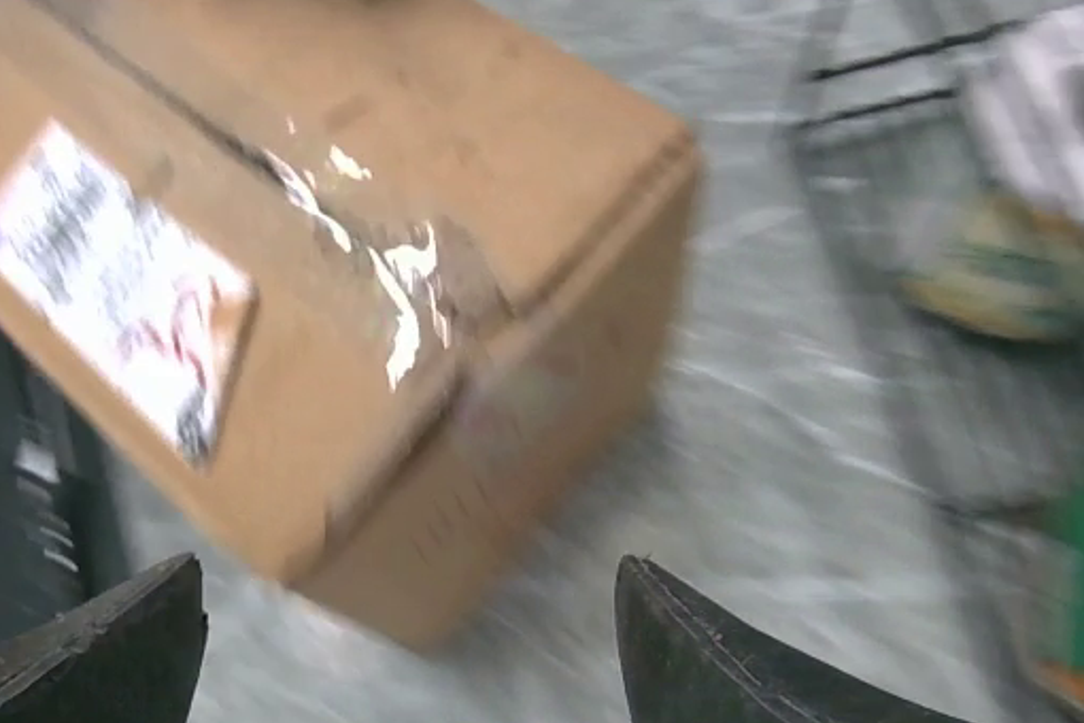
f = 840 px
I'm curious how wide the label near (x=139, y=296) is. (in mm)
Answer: The label near (x=139, y=296): about 52 millimeters.
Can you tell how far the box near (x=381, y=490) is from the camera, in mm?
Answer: The camera is 227 millimeters from the box near (x=381, y=490).
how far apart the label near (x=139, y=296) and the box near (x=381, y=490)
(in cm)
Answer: It's about 10.2 centimeters.
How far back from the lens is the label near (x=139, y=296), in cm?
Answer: The depth is 25.7 centimeters.
